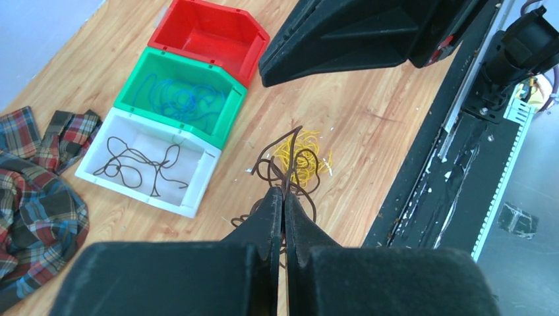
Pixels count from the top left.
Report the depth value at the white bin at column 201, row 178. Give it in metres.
About 0.457m.

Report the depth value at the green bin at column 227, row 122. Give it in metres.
About 0.488m.

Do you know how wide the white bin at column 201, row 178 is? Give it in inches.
About 4.7in.

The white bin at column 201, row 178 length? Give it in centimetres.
About 18.5cm.

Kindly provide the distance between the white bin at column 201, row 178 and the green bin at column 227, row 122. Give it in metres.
About 0.106m.

